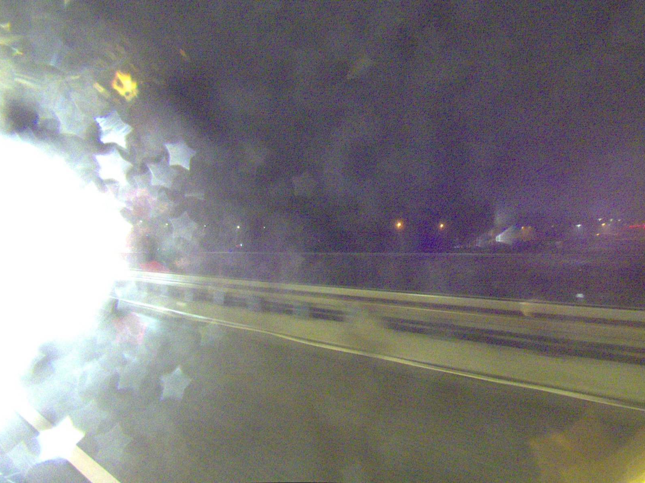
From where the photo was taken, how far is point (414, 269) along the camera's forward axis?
9085mm

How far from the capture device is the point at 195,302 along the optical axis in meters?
9.92

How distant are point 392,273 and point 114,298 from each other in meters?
8.10

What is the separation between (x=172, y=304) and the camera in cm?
997

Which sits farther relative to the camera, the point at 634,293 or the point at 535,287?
the point at 535,287

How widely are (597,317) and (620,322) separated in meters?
0.19

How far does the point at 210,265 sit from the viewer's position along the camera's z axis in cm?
1445

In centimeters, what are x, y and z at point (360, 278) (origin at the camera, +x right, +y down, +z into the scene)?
(90, 89, 996)

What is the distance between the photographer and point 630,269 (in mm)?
6761

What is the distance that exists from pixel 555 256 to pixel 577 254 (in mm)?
315

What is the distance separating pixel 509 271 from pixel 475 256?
0.65 meters

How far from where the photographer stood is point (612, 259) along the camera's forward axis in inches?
271

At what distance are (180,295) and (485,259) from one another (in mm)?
8121

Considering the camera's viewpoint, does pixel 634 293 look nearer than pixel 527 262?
Yes

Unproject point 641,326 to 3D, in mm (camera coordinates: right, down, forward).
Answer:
(3207, 839, 4279)

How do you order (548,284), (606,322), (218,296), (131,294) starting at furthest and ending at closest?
(131,294) → (218,296) → (548,284) → (606,322)

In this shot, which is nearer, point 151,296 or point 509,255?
point 509,255

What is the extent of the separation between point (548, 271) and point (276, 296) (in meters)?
4.94

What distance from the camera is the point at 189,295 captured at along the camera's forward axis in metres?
10.0

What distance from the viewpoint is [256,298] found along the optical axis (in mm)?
8067

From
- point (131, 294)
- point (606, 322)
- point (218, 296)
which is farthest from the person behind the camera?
point (131, 294)

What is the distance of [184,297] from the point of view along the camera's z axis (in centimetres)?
1097

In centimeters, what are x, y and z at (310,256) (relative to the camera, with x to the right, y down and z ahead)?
(-36, 40, 1106)
